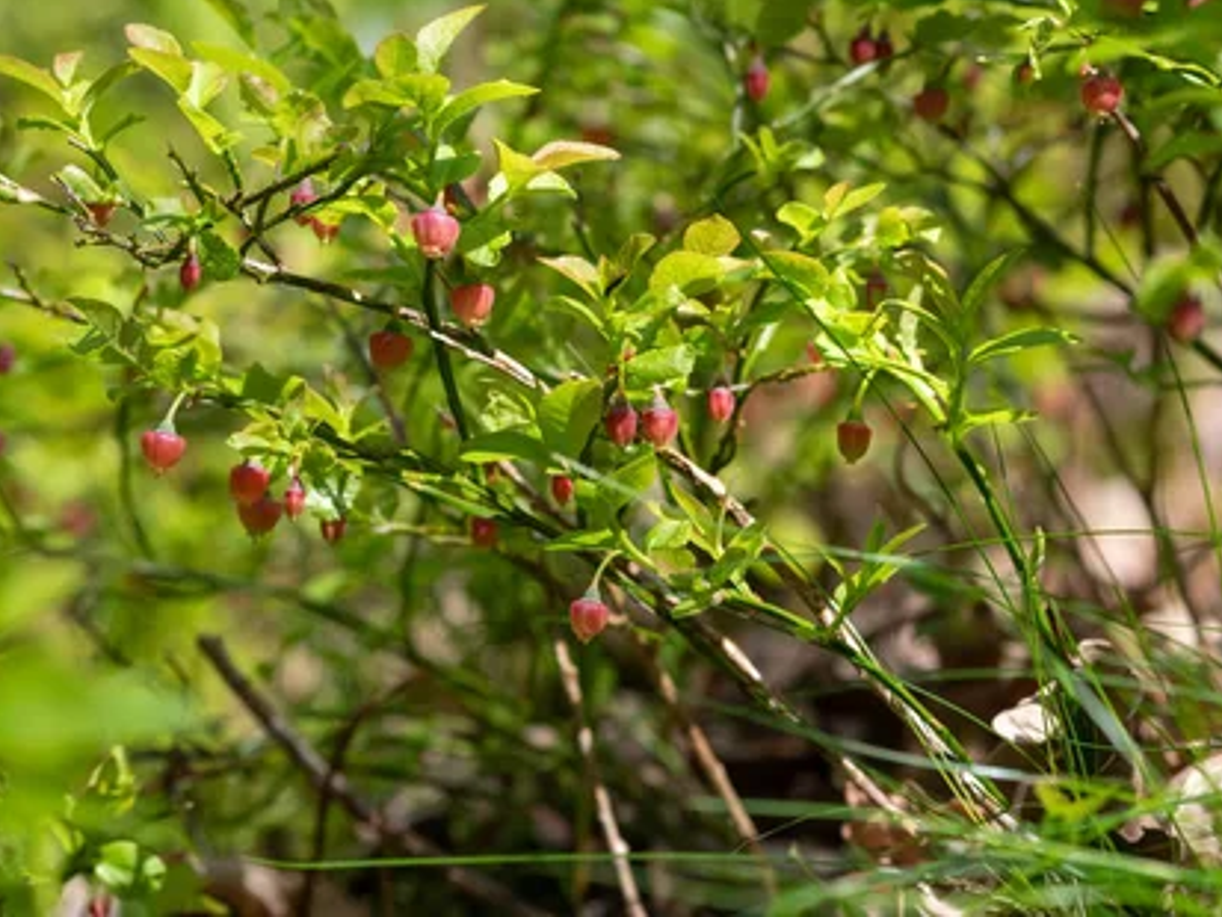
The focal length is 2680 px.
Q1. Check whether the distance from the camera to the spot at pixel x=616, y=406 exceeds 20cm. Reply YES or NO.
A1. YES

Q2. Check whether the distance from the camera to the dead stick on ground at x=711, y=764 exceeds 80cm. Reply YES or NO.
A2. NO

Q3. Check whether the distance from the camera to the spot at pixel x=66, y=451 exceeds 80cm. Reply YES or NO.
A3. NO

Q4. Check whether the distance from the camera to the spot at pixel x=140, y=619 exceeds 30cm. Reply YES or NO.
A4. YES

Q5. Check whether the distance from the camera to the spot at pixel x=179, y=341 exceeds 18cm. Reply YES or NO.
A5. YES

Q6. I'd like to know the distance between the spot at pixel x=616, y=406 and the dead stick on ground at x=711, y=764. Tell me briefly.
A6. Straight line: 8.3cm.

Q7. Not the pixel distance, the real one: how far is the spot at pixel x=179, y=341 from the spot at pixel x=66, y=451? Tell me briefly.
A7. Somewhere around 17.8cm.

